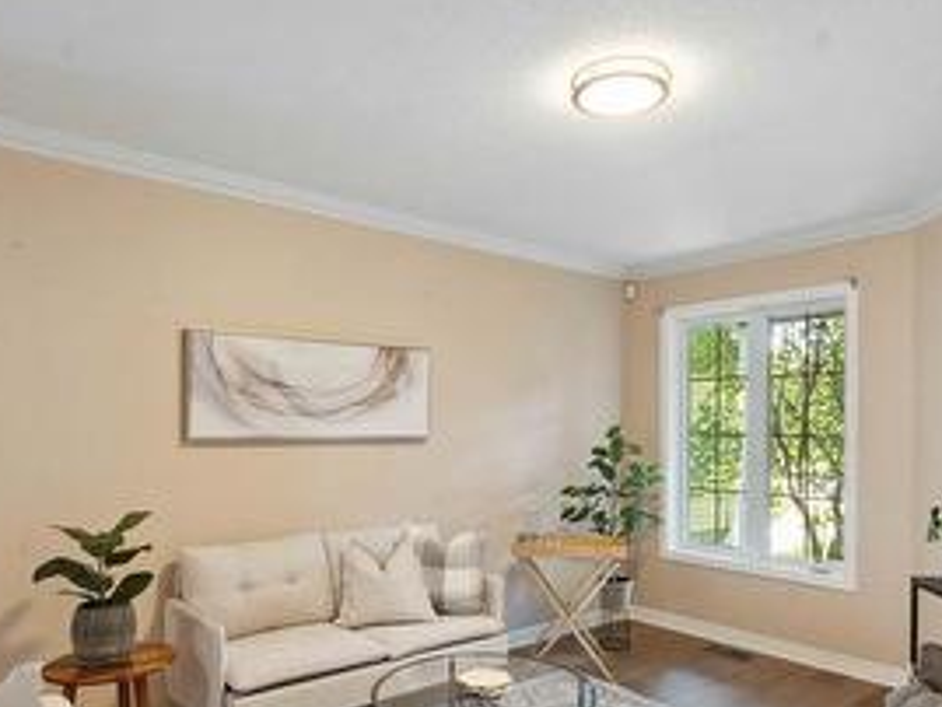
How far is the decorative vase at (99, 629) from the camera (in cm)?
253.3
